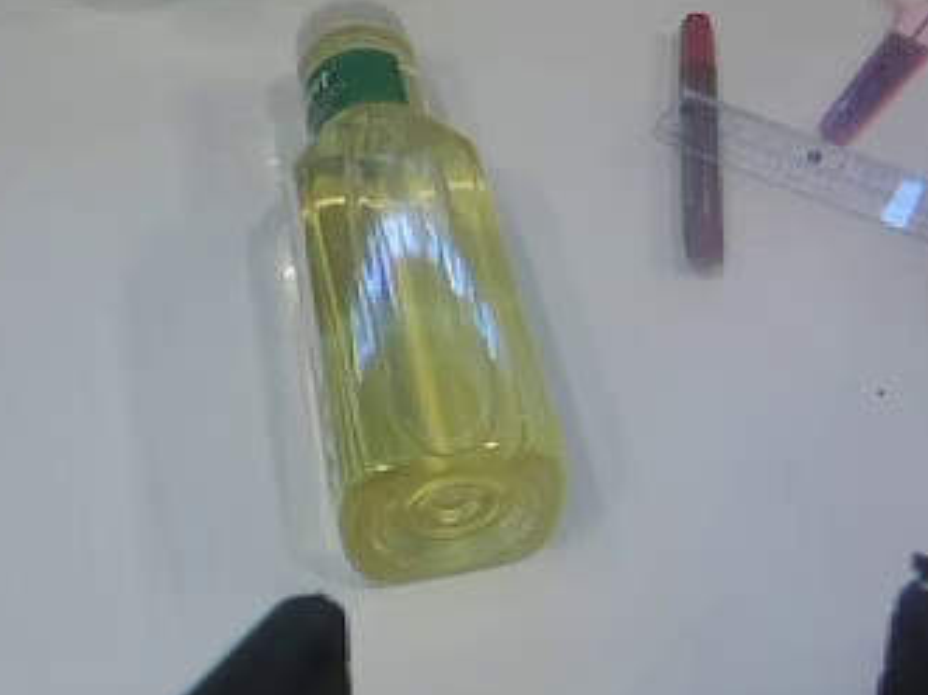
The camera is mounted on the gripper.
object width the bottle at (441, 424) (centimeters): 5.7
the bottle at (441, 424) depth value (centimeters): 36.1
